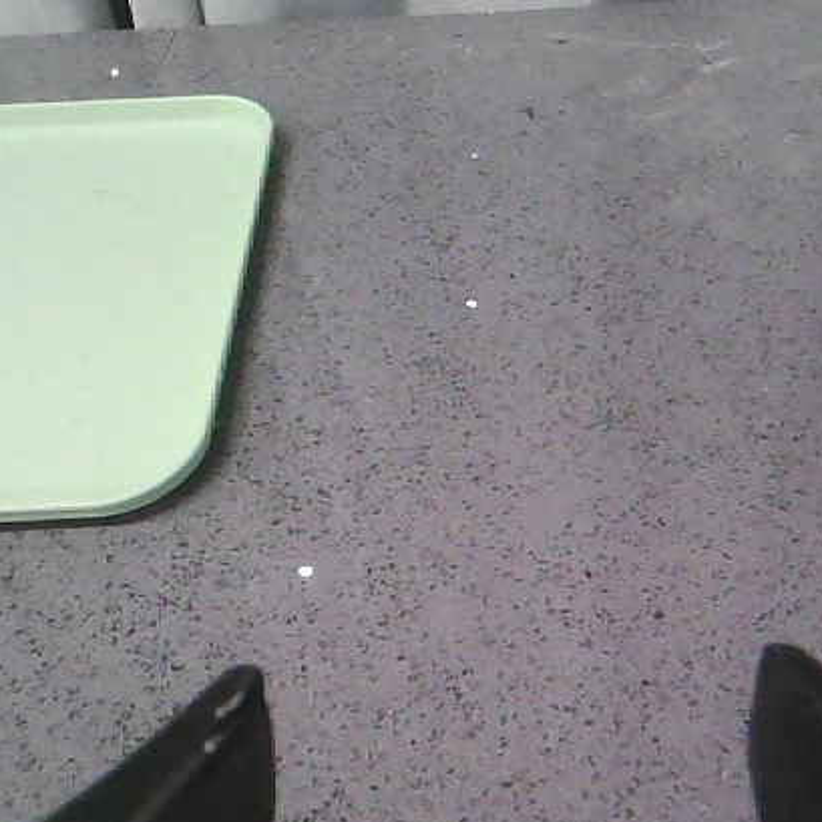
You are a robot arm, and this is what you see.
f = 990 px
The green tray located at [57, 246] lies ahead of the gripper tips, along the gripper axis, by 35 centimeters.
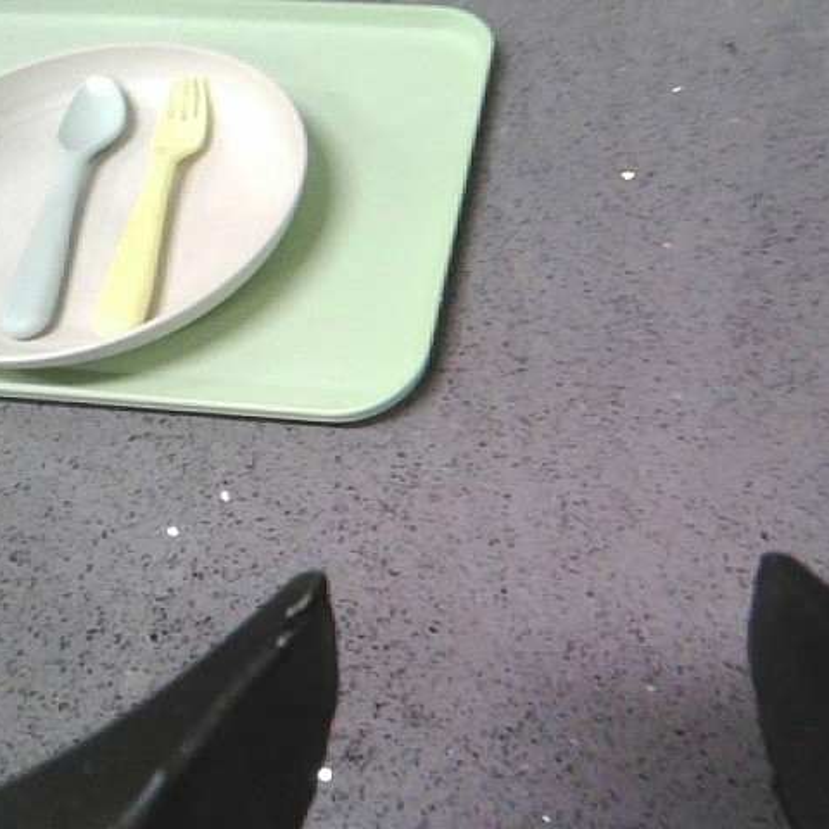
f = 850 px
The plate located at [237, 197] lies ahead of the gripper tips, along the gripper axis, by 31 centimeters.
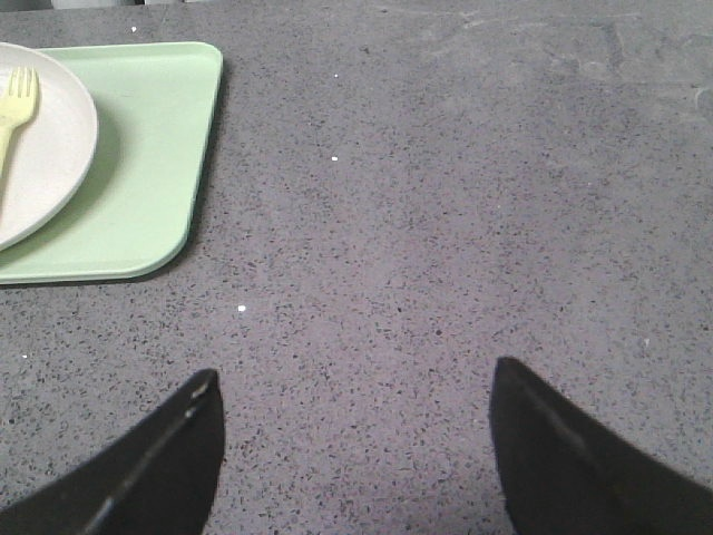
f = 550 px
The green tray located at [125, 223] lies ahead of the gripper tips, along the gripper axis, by 26 centimeters.
